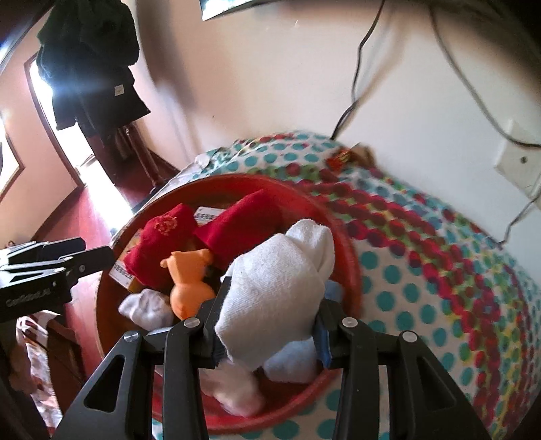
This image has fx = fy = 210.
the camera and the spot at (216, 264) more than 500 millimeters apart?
no
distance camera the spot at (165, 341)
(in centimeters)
6.8 centimeters
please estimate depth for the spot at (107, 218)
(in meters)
1.317 meters
